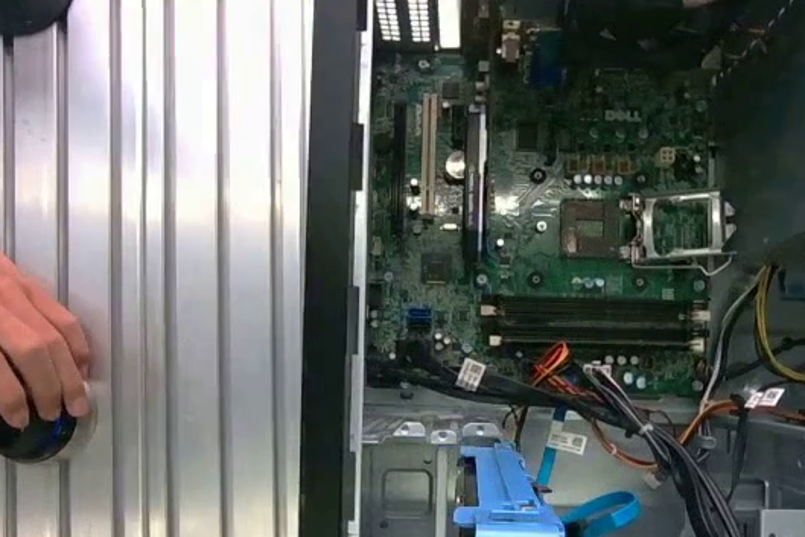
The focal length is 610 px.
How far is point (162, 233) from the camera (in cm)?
44.5
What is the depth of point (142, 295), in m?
0.445
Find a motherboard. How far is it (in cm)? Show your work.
Position in the image: (516, 166)
Edge pixels: (532, 360), (549, 30)
Apparent size = sqrt((549 - 532)^2 + (360 - 30)^2) = 330 px
Actual size ≈ 22.5 cm
Depth = focal length * actual size / apparent size = 610 * 22.5 / 330 = 41.6 cm
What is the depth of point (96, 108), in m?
0.446
